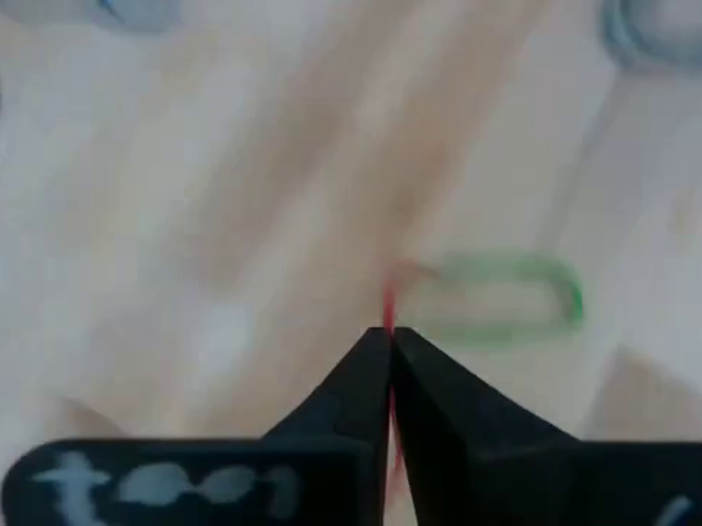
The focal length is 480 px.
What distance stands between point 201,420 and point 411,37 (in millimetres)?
171

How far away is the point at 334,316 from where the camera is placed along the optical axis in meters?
0.172

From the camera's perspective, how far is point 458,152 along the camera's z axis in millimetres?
187

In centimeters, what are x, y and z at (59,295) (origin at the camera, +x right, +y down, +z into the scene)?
(-10.6, 1.2, 17.0)

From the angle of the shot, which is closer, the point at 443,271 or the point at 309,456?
the point at 309,456

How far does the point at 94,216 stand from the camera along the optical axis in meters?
0.177

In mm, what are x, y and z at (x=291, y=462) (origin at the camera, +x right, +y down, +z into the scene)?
(-4, 15, 35)

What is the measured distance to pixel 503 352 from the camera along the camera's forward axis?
0.171m

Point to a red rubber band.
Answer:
(389, 310)

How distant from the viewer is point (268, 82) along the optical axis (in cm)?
19.1

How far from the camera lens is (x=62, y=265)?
0.566 ft

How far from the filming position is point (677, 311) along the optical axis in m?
0.176

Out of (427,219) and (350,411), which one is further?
(427,219)

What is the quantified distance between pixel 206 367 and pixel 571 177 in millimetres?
156

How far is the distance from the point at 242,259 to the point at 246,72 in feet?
0.255

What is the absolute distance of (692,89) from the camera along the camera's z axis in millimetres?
197

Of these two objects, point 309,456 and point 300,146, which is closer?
point 309,456

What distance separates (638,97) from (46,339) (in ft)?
0.816
